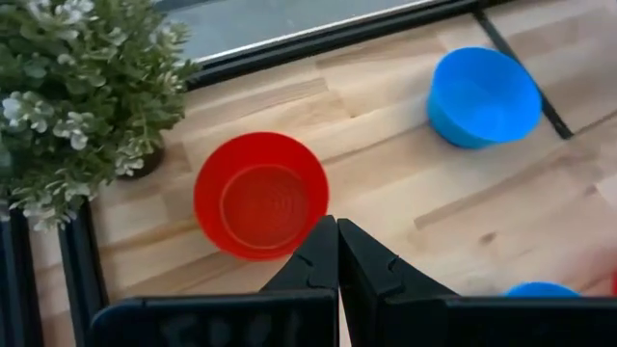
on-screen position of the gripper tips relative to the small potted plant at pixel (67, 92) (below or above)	below
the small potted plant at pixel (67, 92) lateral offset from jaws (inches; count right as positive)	-5
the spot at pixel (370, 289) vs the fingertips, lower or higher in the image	lower
